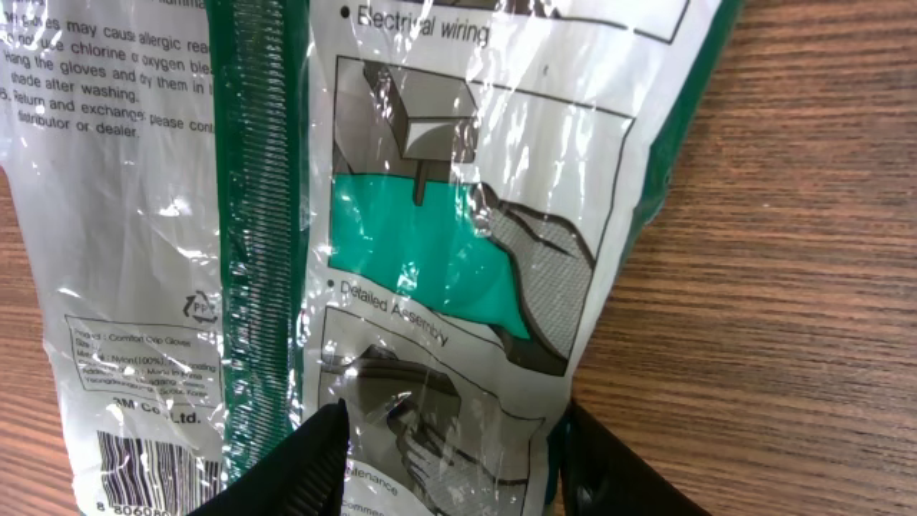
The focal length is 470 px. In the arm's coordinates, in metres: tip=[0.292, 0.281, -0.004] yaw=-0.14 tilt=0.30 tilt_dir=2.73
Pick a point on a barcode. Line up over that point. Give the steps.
Barcode: pixel (161, 479)
Going straight down, the gripper lands at: (452, 427)
Gap right in the image ≈ -0.078 m
Gap up in the image ≈ -0.031 m
Image right, in the arm's axes = (cos(yaw), sin(yaw)) = (cos(-0.14), sin(-0.14)) = (0.990, -0.140)
Image up, in the arm's axes = (-sin(yaw), cos(yaw)) = (0.140, 0.990)
Move = gap right · image right + gap up · image up = -0.078 · (0.990, -0.140) + (-0.031) · (0.140, 0.990) = (-0.082, -0.020) m
Target = tip + move = (0.292, 0.281) + (-0.082, -0.020) = (0.210, 0.261) m
Distance to move = √((-0.082)² + (-0.020)²) = 0.084 m
Lined up before moving (within 0.02 m)? 0.084 ≥ 0.02, so no
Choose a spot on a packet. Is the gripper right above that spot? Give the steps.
Packet: pixel (106, 85)
Going straight down, the gripper lands at: (452, 427)
Gap right in the image ≈ -0.067 m
Gap up in the image ≈ 0.065 m
Image right, in the arm's axes = (cos(yaw), sin(yaw)) = (cos(-0.14), sin(-0.14)) = (0.990, -0.140)
Image up, in the arm's axes = (-sin(yaw), cos(yaw)) = (0.140, 0.990)
Move = gap right · image right + gap up · image up = -0.067 · (0.990, -0.140) + 0.065 · (0.140, 0.990) = (-0.057, 0.074) m
Target = tip + move = (0.292, 0.281) + (-0.057, 0.074) = (0.235, 0.355) m
Distance to move = √((-0.057)² + 0.074²) = 0.093 m
Lined up (within 0.02 m)? 0.093 ≥ 0.02, so no
